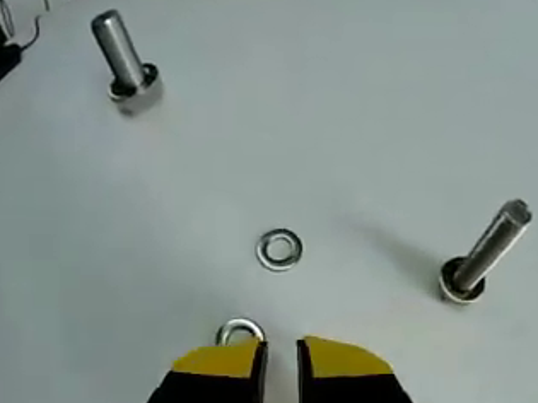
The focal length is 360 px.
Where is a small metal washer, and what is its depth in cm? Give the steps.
Position in the image: (282, 234)
Endpoints: (257, 250), (303, 250)
Size in pixels = 303 − 257 = 46 px
True size ≈ 2.0 cm
Distance from the camera = focal length × true size / size in pixels = 360 × 2.0 / 46 = 15.7 cm
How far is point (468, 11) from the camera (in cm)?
24.8
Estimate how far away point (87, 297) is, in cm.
14.7
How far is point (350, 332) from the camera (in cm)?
12.6
